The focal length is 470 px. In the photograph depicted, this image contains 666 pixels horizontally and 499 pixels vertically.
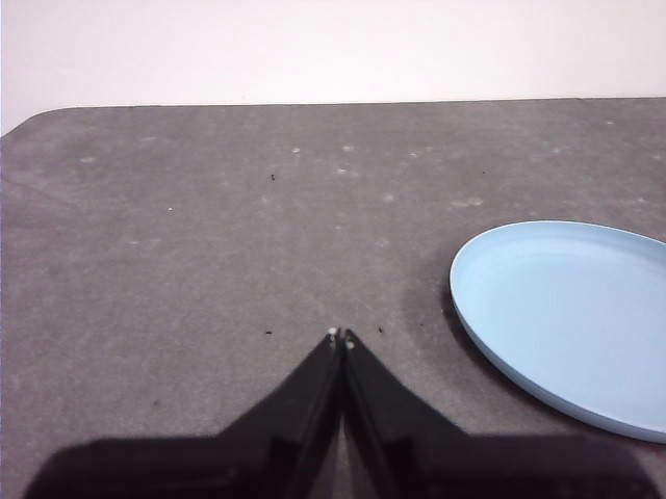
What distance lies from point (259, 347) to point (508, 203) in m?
0.299

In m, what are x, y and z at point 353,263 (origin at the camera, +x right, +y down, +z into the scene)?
(0.010, 0.011, 0.377)

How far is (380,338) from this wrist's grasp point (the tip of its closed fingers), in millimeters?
177

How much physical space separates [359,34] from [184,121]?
0.943 feet

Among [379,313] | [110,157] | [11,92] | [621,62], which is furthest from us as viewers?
[621,62]

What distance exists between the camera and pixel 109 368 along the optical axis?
0.914 feet

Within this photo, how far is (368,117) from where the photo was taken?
2.278 feet

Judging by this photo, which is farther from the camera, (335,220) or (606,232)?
(335,220)

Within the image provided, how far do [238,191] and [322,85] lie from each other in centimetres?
33.6

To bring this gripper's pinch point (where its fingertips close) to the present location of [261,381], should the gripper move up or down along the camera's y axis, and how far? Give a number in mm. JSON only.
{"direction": "down", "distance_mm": 49}

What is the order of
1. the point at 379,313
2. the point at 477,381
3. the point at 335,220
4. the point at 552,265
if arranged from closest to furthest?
1. the point at 477,381
2. the point at 379,313
3. the point at 552,265
4. the point at 335,220

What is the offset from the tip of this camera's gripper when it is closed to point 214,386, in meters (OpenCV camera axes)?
(-0.071, 0.050, 0.136)

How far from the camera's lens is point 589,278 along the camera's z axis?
355 mm

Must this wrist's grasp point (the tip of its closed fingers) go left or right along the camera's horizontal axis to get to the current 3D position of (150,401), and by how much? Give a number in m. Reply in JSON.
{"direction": "left", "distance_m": 0.104}

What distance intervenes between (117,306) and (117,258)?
0.063 meters

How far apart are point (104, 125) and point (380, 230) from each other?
1.466ft

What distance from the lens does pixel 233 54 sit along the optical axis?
70.2 centimetres

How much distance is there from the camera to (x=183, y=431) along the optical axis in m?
0.244

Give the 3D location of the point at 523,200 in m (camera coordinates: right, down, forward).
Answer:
(0.184, -0.051, 0.477)

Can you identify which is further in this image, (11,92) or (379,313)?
(11,92)

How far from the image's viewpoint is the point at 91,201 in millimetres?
456

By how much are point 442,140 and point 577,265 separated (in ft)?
0.980

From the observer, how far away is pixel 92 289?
34.1 centimetres

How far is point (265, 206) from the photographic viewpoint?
17.91 inches

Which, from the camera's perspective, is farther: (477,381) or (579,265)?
(579,265)

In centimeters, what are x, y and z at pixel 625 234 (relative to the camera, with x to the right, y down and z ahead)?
(22.3, -1.3, 37.2)

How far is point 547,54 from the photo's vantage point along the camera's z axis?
75.5cm
